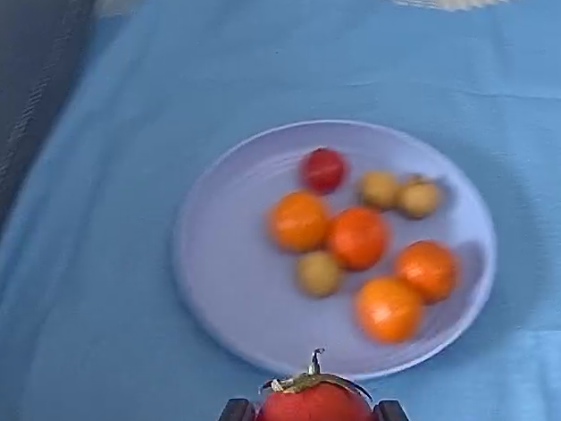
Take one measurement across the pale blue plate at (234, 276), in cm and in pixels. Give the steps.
Actual size ≈ 19.4 cm
Edges: (175, 241), (495, 257)
Size in the image = √((495 - 175)² + (257 - 241)²) = 320 px
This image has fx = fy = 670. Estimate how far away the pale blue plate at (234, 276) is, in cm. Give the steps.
Depth = focal length · actual size / size in the image = 670 · 19.4 / 320 = 40.6 cm
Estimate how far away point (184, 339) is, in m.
0.384
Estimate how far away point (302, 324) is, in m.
0.387
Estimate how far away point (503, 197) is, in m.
0.448
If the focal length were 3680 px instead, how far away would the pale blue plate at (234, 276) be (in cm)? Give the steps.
Depth = focal length · actual size / size in the image = 3680 · 19.4 / 320 = 223.1 cm
